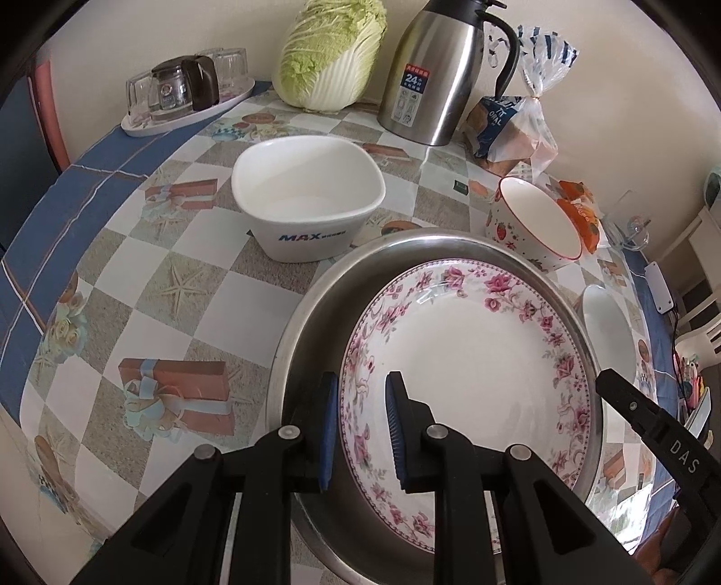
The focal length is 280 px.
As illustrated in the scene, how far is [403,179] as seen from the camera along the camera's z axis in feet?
0.975

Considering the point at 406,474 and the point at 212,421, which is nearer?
the point at 406,474

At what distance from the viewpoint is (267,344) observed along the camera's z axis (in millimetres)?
183

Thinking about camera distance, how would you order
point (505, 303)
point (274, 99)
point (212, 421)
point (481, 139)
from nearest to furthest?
point (212, 421)
point (505, 303)
point (481, 139)
point (274, 99)

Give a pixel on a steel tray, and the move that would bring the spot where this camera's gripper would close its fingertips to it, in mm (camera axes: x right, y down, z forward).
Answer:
[316, 315], offset (-20, -32, 1)

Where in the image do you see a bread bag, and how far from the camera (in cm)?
[518,122], 27.0 cm

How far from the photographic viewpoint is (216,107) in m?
0.311

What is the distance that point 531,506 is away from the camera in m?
0.044

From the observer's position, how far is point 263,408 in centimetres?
16.3

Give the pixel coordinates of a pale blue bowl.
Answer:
[606, 329]

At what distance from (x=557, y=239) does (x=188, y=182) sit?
16.67 inches

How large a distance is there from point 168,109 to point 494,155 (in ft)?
1.700

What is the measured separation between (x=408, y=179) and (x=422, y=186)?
19 mm

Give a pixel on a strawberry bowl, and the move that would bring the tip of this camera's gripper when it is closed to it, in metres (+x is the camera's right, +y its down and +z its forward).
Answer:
[536, 221], offset (0.215, -0.141, 0.142)

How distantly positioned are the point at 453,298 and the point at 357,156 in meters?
0.141

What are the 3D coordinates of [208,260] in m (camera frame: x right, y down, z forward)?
(-0.125, -0.040, 0.203)

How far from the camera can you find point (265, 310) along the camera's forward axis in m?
0.194

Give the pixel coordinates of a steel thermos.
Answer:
[442,72]

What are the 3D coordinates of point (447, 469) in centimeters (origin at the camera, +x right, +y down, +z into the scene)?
(2.3, 4.3, 6.2)

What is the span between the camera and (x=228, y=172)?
0.839 ft

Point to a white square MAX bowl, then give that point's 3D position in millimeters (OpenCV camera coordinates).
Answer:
[307,194], at (-51, -113, 252)

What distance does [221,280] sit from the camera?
198 millimetres

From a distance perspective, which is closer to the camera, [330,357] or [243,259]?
[330,357]
